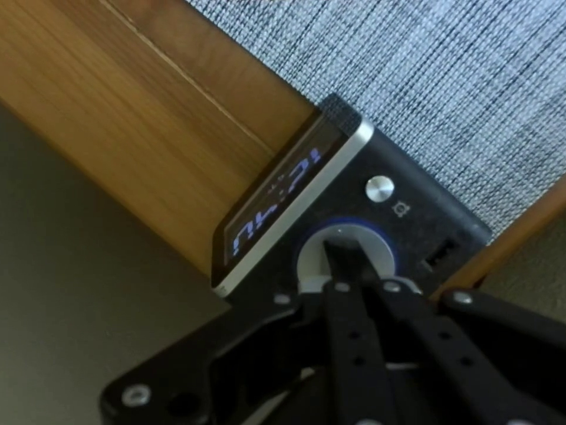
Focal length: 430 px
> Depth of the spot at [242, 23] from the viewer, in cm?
About 21.5 cm.
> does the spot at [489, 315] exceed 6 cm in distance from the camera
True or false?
True.
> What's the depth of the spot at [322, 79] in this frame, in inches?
The spot at [322, 79] sits about 8.7 in away.
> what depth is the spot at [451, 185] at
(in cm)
22.8 cm or so.
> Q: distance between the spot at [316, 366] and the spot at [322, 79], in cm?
They're about 14.6 cm apart.
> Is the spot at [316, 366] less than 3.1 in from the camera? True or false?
False.
